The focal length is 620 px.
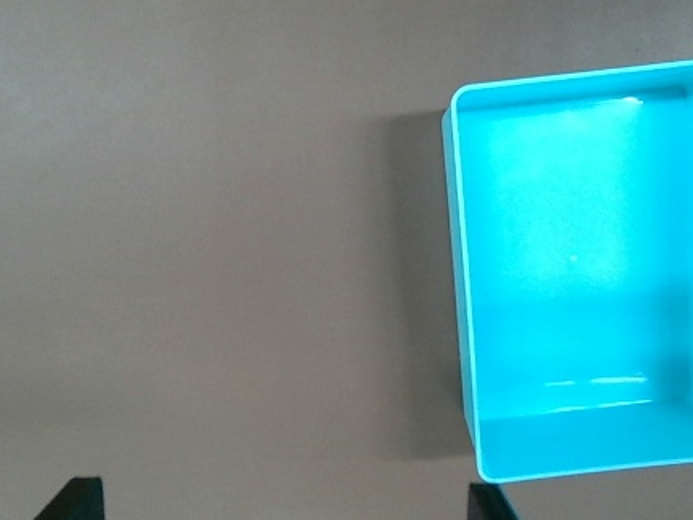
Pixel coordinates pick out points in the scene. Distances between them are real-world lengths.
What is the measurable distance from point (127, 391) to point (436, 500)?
0.325 metres

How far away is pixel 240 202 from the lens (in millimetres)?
570

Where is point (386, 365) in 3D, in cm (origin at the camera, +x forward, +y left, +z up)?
(59.6, -3.8, -10.2)

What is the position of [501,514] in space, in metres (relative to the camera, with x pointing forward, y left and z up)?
(0.129, -0.032, -0.053)

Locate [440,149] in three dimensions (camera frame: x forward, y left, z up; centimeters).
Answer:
(56.6, -8.5, 10.0)

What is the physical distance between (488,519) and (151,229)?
498mm

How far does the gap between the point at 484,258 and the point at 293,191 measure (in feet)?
0.614

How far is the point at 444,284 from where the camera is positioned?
1.921 feet

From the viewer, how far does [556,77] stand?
0.463 m

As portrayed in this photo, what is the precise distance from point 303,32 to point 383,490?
44.3 centimetres

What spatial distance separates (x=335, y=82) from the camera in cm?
55.5

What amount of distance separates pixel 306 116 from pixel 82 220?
0.229m

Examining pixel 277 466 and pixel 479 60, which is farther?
pixel 277 466

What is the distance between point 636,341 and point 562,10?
0.313 m

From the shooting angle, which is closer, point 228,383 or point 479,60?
point 479,60

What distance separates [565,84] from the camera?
486 mm

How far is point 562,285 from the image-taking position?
584 mm

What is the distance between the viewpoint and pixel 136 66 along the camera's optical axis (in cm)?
55.0

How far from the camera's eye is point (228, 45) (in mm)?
549

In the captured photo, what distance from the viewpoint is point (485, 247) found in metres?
0.578
